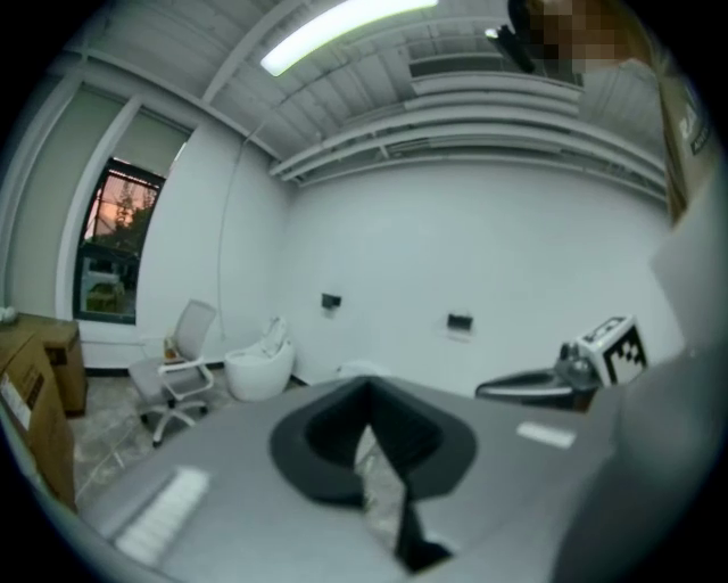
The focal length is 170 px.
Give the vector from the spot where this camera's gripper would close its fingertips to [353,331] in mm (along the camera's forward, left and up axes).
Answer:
(1396, 134, -301)

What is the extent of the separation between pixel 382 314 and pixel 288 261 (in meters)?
1.396

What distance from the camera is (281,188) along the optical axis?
6.393 feet

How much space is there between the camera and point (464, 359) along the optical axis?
1088 mm

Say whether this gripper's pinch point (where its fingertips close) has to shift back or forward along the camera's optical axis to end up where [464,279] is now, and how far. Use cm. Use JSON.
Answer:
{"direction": "forward", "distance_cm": 103.8}

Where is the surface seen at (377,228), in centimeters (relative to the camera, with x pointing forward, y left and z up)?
(150.3, -8.9, 58.4)

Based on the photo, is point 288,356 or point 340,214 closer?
point 288,356

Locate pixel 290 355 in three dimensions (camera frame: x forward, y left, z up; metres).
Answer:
(1.508, 0.734, -0.609)

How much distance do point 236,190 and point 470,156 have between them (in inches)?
92.43

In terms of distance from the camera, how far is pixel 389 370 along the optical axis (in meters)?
1.322

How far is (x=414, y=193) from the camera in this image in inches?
53.92

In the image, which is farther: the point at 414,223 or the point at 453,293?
the point at 414,223

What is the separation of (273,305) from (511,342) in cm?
247.7

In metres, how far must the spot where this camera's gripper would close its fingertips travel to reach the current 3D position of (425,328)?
1.228

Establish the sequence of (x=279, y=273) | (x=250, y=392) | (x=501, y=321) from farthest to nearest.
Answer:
(x=279, y=273) → (x=250, y=392) → (x=501, y=321)

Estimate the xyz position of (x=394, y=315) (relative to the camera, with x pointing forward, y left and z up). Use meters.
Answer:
(1.356, -0.216, -0.190)

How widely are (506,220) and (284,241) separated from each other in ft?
7.871

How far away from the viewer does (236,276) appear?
1644mm

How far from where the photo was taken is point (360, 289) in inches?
59.64

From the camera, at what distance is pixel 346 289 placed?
1579 mm

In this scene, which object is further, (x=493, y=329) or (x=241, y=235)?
(x=241, y=235)

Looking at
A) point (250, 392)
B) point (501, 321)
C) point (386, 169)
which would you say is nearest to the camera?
point (501, 321)

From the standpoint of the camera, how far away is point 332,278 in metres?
1.667

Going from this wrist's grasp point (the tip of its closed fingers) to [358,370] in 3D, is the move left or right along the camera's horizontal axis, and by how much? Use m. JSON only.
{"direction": "left", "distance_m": 0.065}

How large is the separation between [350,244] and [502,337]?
4.843 ft

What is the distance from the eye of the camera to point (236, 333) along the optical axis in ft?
5.571

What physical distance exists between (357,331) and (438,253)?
0.938 metres
